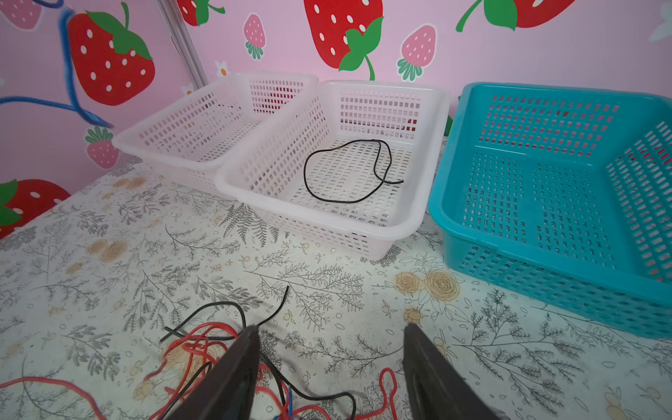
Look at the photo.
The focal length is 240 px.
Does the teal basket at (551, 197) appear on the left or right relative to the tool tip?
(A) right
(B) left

(A) right

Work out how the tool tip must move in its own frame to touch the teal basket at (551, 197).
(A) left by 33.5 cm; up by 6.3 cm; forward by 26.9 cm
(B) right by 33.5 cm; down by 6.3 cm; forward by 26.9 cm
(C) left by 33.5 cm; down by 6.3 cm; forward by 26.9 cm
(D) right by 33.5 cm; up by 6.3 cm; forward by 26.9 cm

(B) right by 33.5 cm; down by 6.3 cm; forward by 26.9 cm

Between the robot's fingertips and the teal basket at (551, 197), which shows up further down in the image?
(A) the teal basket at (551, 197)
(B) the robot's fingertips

(B) the robot's fingertips

